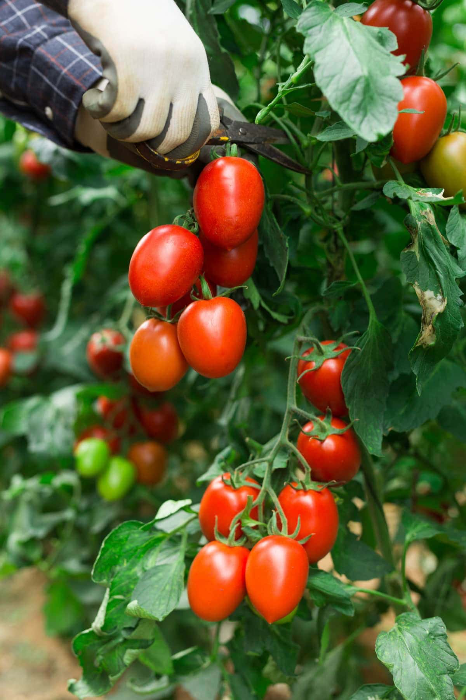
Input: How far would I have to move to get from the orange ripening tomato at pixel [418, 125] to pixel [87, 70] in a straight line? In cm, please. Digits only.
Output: 29.9
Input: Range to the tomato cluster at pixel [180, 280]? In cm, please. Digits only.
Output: 70.3
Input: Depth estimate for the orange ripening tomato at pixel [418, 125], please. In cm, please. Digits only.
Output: 71.9
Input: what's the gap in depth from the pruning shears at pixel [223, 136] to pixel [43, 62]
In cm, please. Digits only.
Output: 12.6
